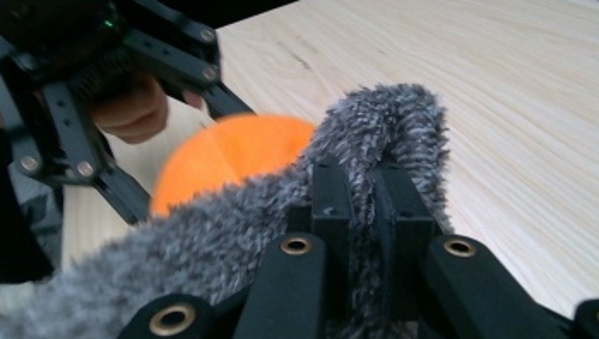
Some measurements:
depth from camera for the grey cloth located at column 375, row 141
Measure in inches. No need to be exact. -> Its depth is about 4 in.
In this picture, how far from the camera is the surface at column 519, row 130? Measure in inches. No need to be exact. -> 11 in from the camera.
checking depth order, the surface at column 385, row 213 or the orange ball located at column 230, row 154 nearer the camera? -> Going with the surface at column 385, row 213.
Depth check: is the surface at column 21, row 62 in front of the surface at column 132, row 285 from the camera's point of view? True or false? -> False.
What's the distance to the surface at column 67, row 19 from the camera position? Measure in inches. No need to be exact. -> Close to 7 in.
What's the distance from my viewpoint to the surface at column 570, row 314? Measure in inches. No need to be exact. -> The depth is 7 in.
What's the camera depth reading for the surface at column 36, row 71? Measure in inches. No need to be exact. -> 7 in, roughly.
